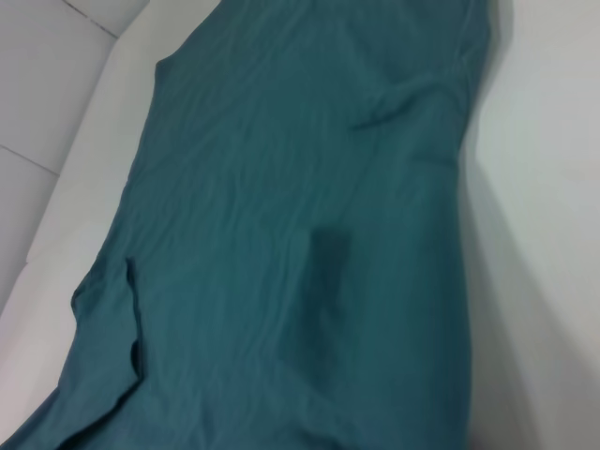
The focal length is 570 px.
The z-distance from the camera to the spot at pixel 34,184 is 43.9 inches.
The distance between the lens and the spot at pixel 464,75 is 13.4 inches.
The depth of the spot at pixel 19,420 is 26.1 inches.
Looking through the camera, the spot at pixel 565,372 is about 8.9 inches away.
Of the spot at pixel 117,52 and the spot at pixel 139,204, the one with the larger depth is the spot at pixel 117,52.
